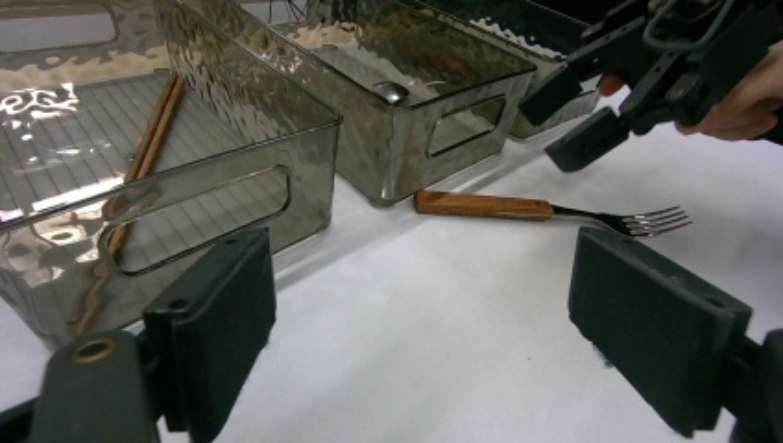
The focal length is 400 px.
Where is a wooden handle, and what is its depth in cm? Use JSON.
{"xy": [447, 203], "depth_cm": 27.4}
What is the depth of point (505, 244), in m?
0.266
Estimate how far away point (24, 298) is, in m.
0.143
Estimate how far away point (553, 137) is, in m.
0.388
